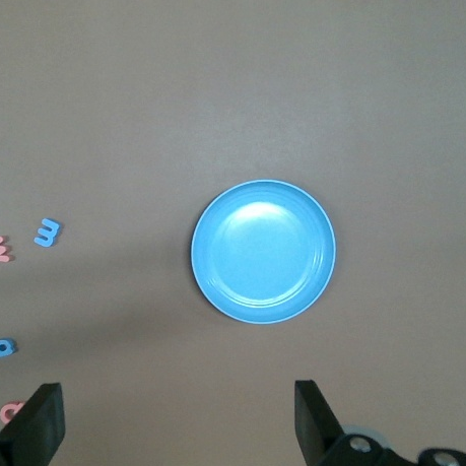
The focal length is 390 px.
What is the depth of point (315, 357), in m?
0.581
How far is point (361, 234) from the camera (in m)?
0.562
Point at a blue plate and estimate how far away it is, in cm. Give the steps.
Position in the image: (263, 238)
Edge pixels: (191, 251), (335, 251)
Apparent size = 335 - 191 = 144 px
Physical size ≈ 19.8 cm
Distance from the camera = focal length · physical size / apparent size = 390 · 19.8 / 144 = 53.6 cm
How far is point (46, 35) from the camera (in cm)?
50.9
